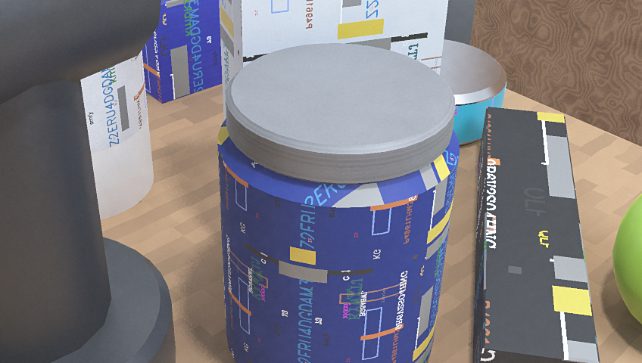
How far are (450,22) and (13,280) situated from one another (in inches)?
83.54

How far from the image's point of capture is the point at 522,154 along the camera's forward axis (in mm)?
428

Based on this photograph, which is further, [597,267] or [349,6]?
[597,267]

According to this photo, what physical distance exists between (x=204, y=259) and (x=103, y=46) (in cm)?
16.9

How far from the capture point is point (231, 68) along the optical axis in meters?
0.355

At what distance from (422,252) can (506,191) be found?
0.371ft

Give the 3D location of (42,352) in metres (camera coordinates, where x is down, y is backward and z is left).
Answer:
(0.059, -0.297, 0.097)

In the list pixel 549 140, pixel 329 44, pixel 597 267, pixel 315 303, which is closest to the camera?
pixel 315 303

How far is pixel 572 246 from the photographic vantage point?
1.201 ft

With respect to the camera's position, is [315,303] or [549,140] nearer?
[315,303]

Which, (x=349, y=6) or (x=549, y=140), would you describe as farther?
(x=549, y=140)

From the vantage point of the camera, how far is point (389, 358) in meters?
0.320

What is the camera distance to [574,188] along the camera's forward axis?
0.404m

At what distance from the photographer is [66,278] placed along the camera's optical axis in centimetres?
28.9

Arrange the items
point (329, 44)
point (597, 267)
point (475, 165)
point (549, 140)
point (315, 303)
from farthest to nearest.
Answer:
point (475, 165)
point (549, 140)
point (597, 267)
point (329, 44)
point (315, 303)

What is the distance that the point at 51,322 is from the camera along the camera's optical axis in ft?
0.963

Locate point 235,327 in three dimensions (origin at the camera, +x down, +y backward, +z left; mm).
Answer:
(57, -333, 34)

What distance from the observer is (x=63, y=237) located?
11.08 inches

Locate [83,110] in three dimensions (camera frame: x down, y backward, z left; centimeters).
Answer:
(-2.4, -28.3, 7.9)

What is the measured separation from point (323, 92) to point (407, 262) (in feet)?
0.216

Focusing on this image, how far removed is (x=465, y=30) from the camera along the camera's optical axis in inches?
88.80

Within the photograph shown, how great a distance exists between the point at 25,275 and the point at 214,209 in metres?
0.169

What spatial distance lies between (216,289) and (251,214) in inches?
4.28
